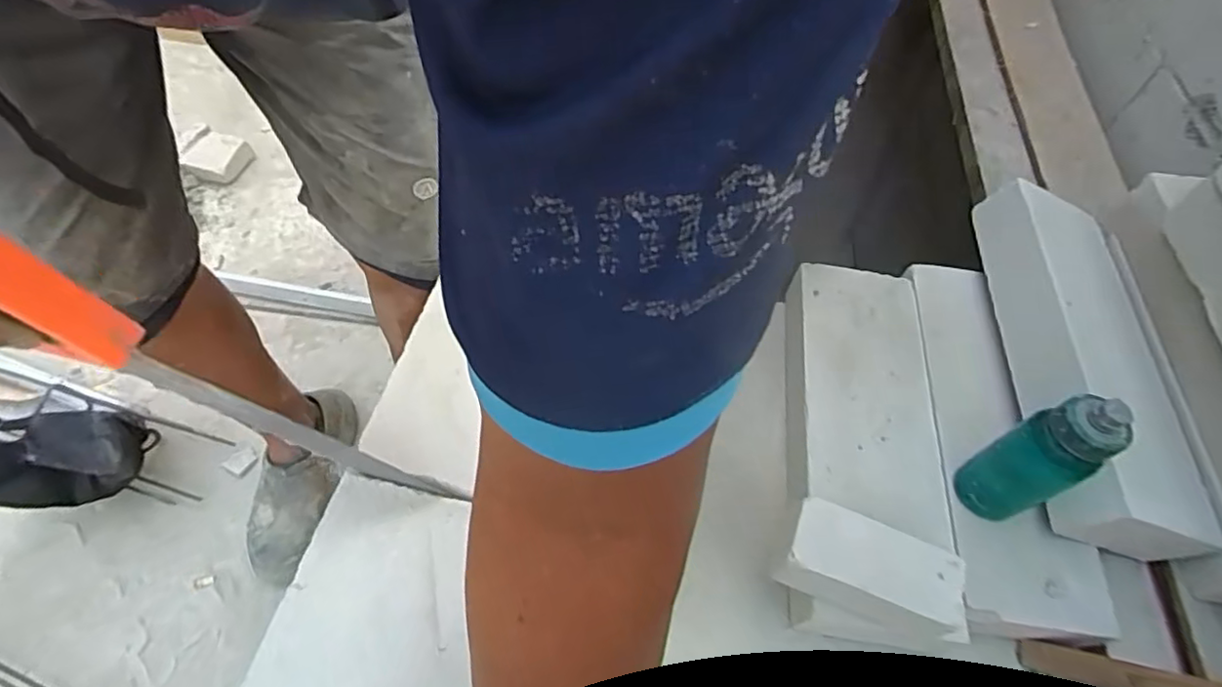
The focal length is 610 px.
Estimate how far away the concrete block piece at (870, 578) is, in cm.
77.6
